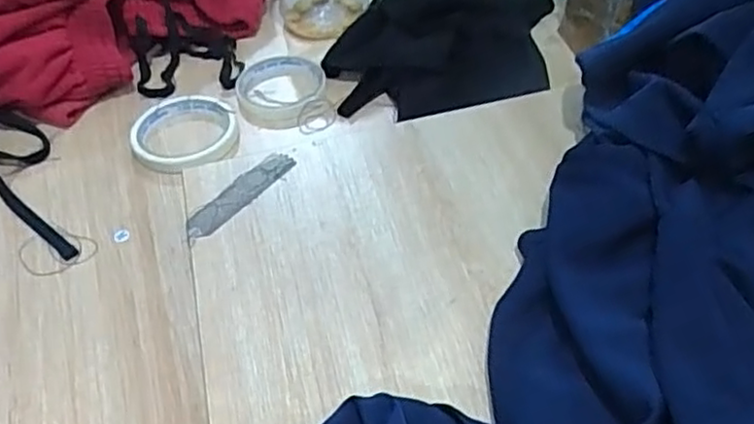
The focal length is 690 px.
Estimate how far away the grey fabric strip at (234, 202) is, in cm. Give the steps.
Endpoints: (188, 237), (287, 155)
True size: about 9.8 cm
Size in pixels = sqrt((287 - 188)^2 + (237 - 155)^2) = 129 px
Depth = focal length * true size / size in pixels = 690 * 9.8 / 129 = 52.4 cm
